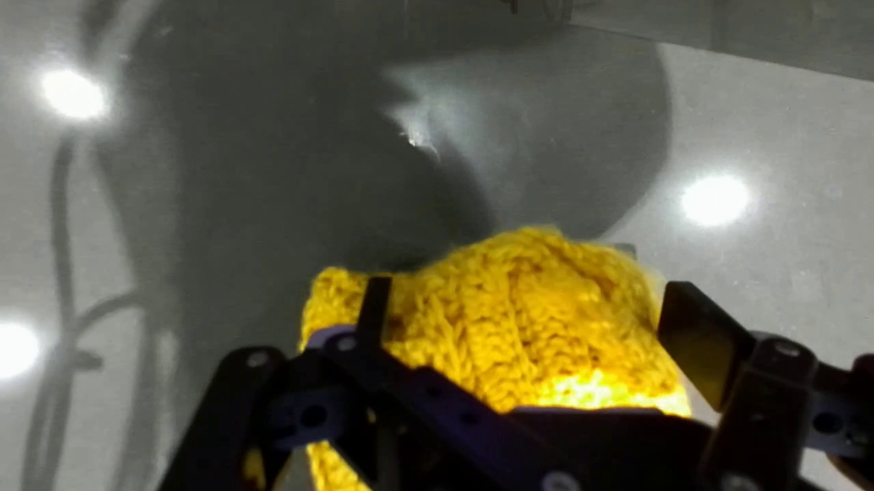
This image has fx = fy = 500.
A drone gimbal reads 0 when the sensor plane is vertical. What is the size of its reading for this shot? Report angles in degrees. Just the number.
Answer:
84
